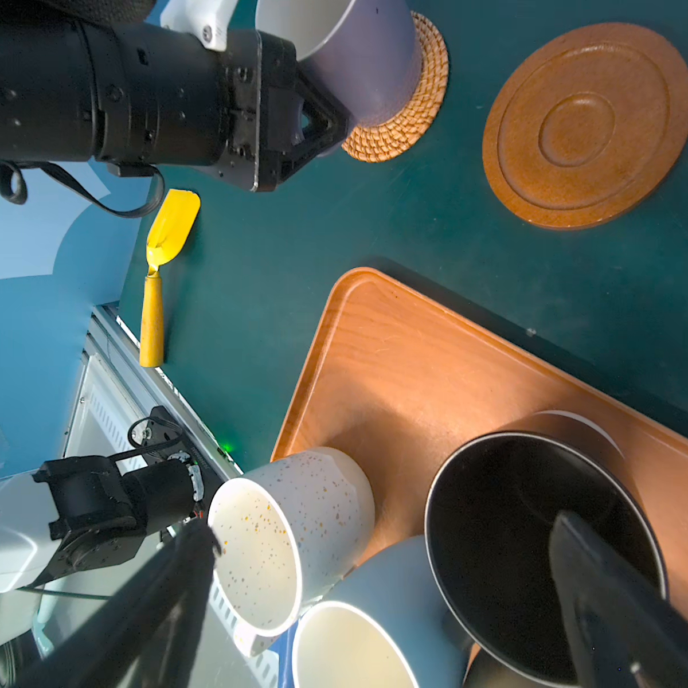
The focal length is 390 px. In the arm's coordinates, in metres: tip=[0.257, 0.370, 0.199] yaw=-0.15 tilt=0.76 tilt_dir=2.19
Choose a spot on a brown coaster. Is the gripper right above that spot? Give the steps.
Brown coaster: pixel (590, 116)
Spot straight below the gripper: (478, 453)
Error right in the image ≈ 0.041 m
Error up in the image ≈ 0.167 m
Image right, in the arm's axes = (cos(yaw), sin(yaw)) = (cos(-0.15), sin(-0.15)) = (0.989, -0.149)
Image up, in the arm's axes = (-sin(yaw), cos(yaw)) = (0.149, 0.989)
Move = error right × image right + error up × image up = 0.041 × (0.989, -0.149) + 0.167 × (0.149, 0.989) = (0.065, 0.159) m
Goal = tip + move = (0.257, 0.370) + (0.065, 0.159) = (0.322, 0.529) m
Distance to move = √(0.065² + 0.159²) = 0.172 m
Lined up (within 0.02 m)? 0.172 ≥ 0.02, so no
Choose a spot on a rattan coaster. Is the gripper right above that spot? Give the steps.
Rattan coaster: pixel (376, 144)
Spot straight below the gripper: (478, 453)
Error right in the image ≈ -0.108 m
Error up in the image ≈ 0.191 m
Image right, in the arm's axes = (cos(yaw), sin(yaw)) = (cos(-0.15), sin(-0.15)) = (0.989, -0.149)
Image up, in the arm's axes = (-sin(yaw), cos(yaw)) = (0.149, 0.989)
Move = error right × image right + error up × image up = -0.108 × (0.989, -0.149) + 0.191 × (0.149, 0.989) = (-0.078, 0.205) m
Goal = tip + move = (0.257, 0.370) + (-0.078, 0.205) = (0.179, 0.575) m
Distance to move = √((-0.078)² + 0.205²) = 0.219 m
Lined up (within 0.02 m)? 0.219 ≥ 0.02, so no
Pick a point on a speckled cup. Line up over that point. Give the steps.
Speckled cup: pixel (292, 514)
Spot straight below the gripper: (478, 453)
Error right in the image ≈ -0.116 m
Error up in the image ≈ -0.052 m
Image right, in the arm's axes = (cos(yaw), sin(yaw)) = (cos(-0.15), sin(-0.15)) = (0.989, -0.149)
Image up, in the arm's axes = (-sin(yaw), cos(yaw)) = (0.149, 0.989)
Move = error right × image right + error up × image up = -0.116 × (0.989, -0.149) + (-0.052) × (0.149, 0.989) = (-0.122, -0.034) m
Goal = tip + move = (0.257, 0.370) + (-0.122, -0.034) = (0.135, 0.336) m
Distance to move = √((-0.122)² + (-0.034)²) = 0.127 m
Lined up already (within 0.02 m)? 0.127 ≥ 0.02, so no
